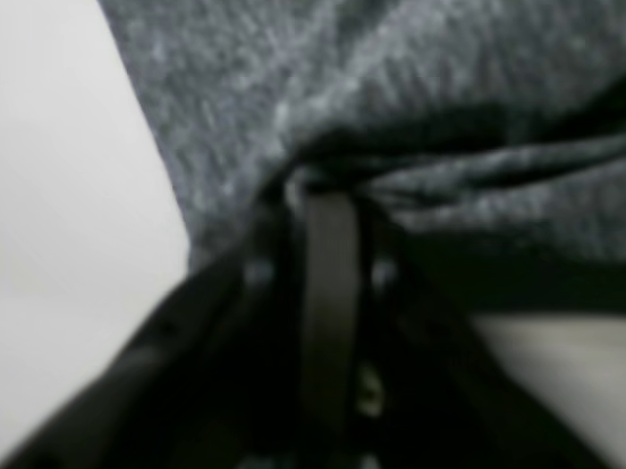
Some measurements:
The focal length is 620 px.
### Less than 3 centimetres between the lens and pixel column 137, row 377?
No.

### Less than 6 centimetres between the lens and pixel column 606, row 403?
No.

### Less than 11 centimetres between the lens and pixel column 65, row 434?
Yes.

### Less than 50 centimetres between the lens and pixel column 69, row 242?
Yes.

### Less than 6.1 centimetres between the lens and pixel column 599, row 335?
No.

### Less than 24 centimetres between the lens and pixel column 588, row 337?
Yes.

